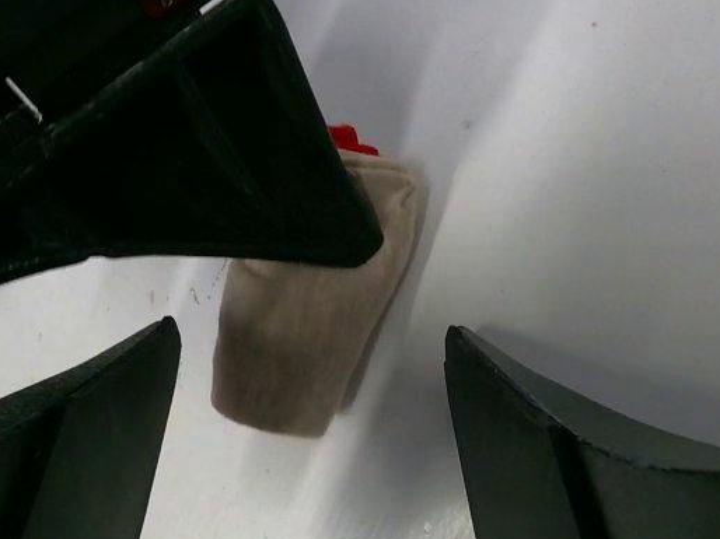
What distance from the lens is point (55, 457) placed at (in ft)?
0.267

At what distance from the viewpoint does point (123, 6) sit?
0.338ft

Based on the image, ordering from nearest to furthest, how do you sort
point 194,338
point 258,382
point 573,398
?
1. point 573,398
2. point 258,382
3. point 194,338

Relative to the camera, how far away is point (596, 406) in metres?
0.093

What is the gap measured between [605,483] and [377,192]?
4.42 inches

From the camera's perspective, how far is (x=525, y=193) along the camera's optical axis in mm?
164

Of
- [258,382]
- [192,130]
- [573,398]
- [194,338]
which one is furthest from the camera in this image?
[194,338]

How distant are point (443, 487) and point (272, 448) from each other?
0.062 m

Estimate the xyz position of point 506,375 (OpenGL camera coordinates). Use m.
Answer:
(0.028, -0.020, -0.107)

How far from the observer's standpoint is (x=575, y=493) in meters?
0.071

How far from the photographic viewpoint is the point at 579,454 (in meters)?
0.071

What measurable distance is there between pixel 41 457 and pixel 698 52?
0.177 metres

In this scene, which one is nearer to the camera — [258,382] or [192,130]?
[192,130]

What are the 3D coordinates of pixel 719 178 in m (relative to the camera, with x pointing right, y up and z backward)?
(0.089, 0.023, -0.140)

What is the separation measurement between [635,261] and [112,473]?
133 millimetres

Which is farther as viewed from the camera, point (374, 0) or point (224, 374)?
point (374, 0)

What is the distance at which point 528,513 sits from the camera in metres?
0.088

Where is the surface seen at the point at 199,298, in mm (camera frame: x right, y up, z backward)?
(-66, -12, -222)

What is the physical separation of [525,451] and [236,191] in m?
0.084

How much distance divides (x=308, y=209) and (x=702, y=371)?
103 millimetres

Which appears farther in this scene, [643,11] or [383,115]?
[383,115]

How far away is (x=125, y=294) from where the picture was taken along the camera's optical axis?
24.7cm

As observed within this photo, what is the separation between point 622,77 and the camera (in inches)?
6.24
